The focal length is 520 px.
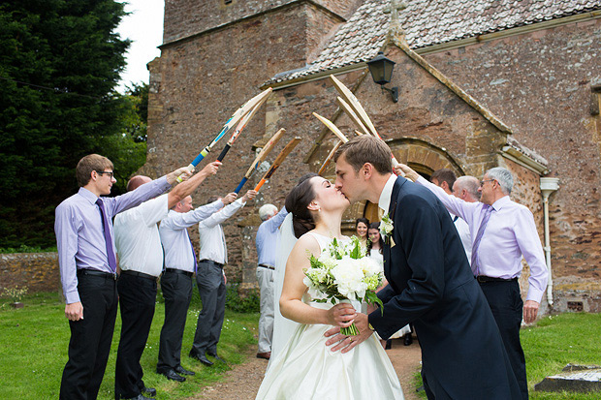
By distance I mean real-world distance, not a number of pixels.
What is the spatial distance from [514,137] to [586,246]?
2.59 metres

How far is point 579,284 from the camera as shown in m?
9.92

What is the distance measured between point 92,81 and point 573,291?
18580 mm

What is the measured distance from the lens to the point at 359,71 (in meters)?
12.9

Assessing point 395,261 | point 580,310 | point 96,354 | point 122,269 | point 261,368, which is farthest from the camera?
point 580,310

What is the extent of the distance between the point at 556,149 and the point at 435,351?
9.14m

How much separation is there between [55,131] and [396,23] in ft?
47.4

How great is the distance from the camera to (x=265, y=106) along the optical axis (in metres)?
15.3

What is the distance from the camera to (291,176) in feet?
45.0

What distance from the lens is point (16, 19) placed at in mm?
19484

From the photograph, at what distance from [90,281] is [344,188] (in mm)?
2581

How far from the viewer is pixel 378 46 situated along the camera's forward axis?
1302cm

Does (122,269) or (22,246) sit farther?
(22,246)

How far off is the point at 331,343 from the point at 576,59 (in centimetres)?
981

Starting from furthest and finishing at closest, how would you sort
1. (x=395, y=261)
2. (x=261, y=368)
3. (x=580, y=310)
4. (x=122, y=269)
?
1. (x=580, y=310)
2. (x=261, y=368)
3. (x=122, y=269)
4. (x=395, y=261)

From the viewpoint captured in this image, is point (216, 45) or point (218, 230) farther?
point (216, 45)

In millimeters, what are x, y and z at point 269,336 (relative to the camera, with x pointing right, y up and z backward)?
(-463, -2074, -7832)

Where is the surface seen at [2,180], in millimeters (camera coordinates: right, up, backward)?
(-10433, 679, -18062)

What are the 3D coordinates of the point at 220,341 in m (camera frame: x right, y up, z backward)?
(-1.28, -2.26, -8.26)

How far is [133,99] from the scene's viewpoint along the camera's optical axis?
3159 cm

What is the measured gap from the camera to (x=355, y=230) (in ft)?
31.6

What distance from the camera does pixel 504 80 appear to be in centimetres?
1098

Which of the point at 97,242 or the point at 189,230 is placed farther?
the point at 189,230
